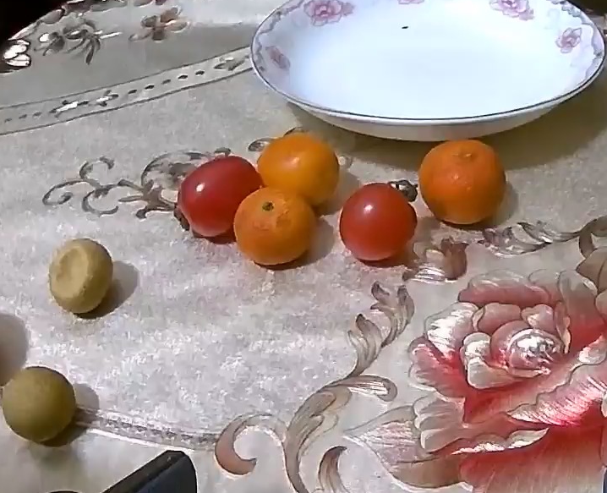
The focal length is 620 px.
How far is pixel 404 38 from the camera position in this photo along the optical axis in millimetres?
359

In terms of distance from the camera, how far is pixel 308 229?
236 mm

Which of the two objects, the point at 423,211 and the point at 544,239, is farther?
the point at 423,211

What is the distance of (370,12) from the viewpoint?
369 millimetres

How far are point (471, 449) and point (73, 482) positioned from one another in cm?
12.9

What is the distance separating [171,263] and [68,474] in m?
0.096

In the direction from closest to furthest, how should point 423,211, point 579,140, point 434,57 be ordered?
point 423,211 → point 579,140 → point 434,57

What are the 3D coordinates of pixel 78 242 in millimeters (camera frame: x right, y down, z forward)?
(-89, -3, 235)

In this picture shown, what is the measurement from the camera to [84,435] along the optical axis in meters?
0.198

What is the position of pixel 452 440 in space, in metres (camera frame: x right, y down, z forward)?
(0.045, 0.059, 0.179)

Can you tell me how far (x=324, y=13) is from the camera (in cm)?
36.0

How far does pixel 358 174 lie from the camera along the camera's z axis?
0.279 metres

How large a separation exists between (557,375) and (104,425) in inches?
6.04

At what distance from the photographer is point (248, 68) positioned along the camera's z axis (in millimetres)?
365

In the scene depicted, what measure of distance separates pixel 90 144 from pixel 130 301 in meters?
0.124

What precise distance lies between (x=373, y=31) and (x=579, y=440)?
0.899 feet

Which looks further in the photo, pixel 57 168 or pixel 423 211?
pixel 57 168

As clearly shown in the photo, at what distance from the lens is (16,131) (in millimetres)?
345

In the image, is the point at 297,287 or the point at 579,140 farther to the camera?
the point at 579,140

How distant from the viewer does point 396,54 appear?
0.346 m

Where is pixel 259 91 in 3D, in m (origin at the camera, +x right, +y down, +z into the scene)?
(-0.026, -0.087, 0.344)

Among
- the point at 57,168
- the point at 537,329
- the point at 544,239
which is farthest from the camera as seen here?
the point at 57,168

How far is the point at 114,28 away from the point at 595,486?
1.382 feet
